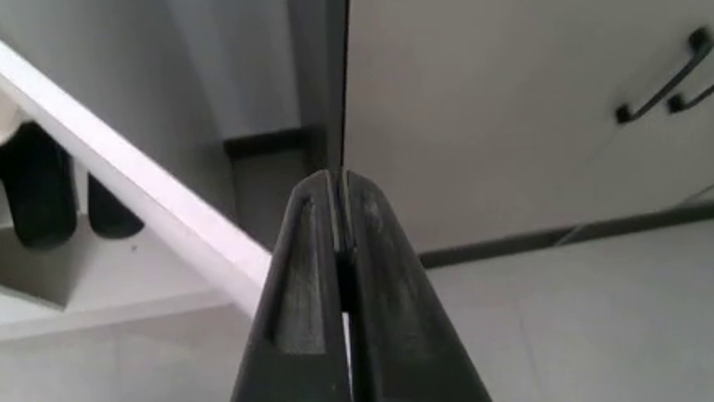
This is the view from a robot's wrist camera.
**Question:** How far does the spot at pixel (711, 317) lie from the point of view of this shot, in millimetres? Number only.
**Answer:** 1083

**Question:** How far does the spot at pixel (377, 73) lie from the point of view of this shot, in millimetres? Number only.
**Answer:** 372

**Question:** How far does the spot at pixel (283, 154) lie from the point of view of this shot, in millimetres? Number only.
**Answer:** 1079

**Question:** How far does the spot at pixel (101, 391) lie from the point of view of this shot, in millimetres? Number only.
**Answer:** 968

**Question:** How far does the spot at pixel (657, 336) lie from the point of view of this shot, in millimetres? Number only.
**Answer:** 1068

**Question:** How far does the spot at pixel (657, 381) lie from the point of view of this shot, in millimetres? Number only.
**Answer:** 1050

